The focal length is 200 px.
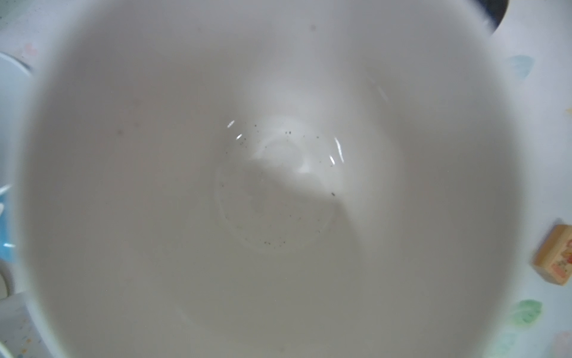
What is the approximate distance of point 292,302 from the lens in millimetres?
120

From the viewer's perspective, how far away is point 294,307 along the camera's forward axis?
0.118 metres
